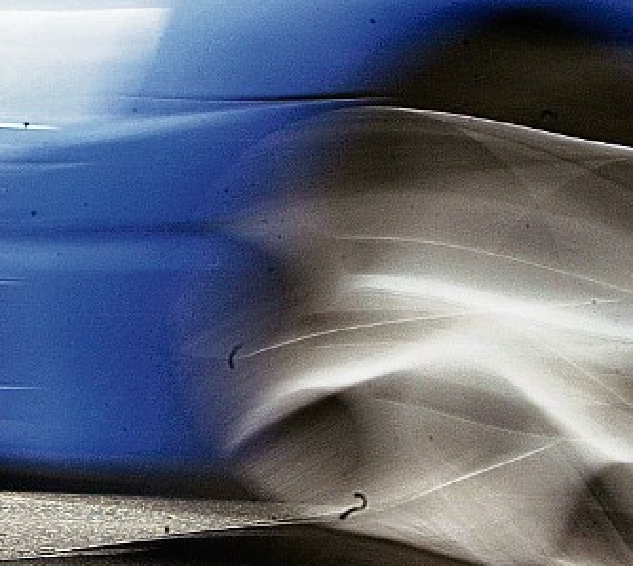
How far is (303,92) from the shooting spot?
557 cm

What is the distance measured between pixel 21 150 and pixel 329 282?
48.4 inches

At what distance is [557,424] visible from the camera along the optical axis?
17.5 ft

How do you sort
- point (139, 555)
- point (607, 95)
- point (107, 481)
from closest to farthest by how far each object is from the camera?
point (607, 95)
point (139, 555)
point (107, 481)

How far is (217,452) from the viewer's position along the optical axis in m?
6.02

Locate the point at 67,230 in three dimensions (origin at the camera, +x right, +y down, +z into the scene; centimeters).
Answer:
(-57, -12, 606)

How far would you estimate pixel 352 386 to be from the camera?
18.4ft

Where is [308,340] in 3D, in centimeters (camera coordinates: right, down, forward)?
(-2, 12, 567)

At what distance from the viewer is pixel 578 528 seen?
5372 mm

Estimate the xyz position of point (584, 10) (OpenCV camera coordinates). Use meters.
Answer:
(0.52, -0.53, 5.22)

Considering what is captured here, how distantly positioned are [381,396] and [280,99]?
65 centimetres

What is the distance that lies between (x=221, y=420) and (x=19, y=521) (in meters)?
1.77

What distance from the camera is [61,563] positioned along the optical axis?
6.54 m

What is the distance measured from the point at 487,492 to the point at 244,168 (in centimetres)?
87

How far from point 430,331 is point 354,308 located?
19cm

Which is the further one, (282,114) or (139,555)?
(139,555)

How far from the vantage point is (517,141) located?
539cm

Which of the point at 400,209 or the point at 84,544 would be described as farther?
the point at 84,544

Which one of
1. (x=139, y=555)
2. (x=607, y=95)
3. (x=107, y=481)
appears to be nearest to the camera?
(x=607, y=95)

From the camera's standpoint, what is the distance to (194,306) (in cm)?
587

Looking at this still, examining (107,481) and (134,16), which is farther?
(107,481)

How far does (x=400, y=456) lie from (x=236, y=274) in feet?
1.85

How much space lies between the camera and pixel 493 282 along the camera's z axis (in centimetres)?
542
